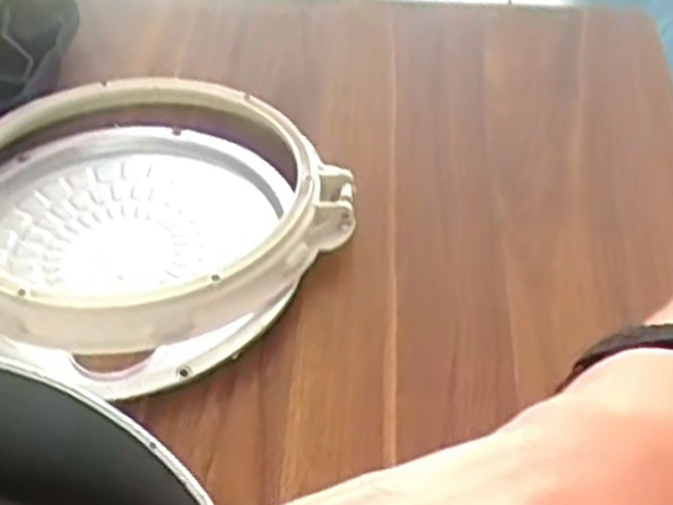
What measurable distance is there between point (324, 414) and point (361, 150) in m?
0.187

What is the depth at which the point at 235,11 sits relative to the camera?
0.675 metres

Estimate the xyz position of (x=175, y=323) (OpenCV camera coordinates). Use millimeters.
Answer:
(-73, 32, 432)

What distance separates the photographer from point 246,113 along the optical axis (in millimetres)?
559

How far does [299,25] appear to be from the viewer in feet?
2.211

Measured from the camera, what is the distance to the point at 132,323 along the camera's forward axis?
0.431 m

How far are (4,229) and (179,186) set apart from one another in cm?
9.5

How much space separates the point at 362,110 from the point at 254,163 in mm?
93

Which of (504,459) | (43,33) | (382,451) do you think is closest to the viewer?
(504,459)

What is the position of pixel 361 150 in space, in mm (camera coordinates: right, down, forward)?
(15, -60, 556)

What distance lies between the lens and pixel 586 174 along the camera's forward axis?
607 millimetres

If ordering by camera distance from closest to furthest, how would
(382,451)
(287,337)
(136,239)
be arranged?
(382,451), (287,337), (136,239)

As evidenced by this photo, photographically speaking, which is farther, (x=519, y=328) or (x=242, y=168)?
(x=242, y=168)

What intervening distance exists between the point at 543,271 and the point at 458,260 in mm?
56

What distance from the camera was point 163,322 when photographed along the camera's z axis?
431 mm

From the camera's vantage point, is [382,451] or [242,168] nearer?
[382,451]

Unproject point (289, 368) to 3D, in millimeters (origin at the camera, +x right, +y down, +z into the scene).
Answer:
(-22, 54, 446)

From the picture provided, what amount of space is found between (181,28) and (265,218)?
7.90 inches

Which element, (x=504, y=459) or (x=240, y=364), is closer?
(x=504, y=459)

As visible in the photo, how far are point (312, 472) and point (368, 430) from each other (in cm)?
3.3

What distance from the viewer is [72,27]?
616 mm

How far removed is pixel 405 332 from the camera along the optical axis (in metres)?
0.462

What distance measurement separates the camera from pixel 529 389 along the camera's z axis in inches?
17.60
